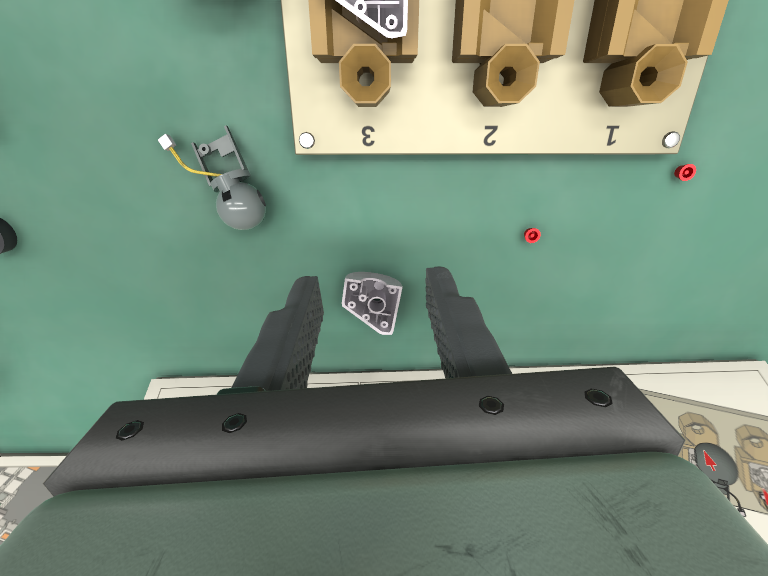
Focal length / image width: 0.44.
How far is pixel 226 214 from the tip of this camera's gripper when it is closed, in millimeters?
86

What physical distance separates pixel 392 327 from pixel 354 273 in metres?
0.04

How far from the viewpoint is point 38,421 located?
264 millimetres

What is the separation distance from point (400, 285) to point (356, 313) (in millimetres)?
32

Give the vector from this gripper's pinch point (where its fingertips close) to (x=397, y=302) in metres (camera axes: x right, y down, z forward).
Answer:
(0.013, 0.007, 0.047)

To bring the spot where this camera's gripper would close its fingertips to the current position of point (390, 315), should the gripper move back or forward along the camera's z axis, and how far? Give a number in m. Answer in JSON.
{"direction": "forward", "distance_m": 0.054}

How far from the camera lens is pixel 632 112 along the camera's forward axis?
17.7 cm

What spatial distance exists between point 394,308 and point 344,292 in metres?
0.03

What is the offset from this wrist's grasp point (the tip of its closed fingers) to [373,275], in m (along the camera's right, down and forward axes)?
(-0.002, -0.009, 0.051)

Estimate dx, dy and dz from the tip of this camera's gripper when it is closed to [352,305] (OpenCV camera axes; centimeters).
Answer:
(-1.4, 0.9, 4.9)

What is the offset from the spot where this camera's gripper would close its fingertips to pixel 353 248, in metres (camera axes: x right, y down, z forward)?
(-0.013, -0.025, 0.049)

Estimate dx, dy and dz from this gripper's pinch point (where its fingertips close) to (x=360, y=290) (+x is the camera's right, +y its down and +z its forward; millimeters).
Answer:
(-9, 0, 47)

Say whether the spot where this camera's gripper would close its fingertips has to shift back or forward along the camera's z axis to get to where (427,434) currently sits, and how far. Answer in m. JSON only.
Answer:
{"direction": "back", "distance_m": 0.100}

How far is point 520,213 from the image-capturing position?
0.21 meters

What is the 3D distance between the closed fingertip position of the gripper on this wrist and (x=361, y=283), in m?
0.05

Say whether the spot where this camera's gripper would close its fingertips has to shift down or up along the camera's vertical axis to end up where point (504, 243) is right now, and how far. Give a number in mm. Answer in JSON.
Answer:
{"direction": "up", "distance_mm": 28}

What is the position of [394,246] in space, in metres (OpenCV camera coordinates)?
(0.006, -0.025, 0.213)

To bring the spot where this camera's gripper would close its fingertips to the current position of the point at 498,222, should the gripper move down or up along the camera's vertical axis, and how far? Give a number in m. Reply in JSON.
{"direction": "up", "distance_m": 0.040}

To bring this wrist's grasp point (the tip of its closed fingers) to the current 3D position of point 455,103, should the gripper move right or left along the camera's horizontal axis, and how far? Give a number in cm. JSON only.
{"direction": "right", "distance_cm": 4.0}

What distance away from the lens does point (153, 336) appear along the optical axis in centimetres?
23.6
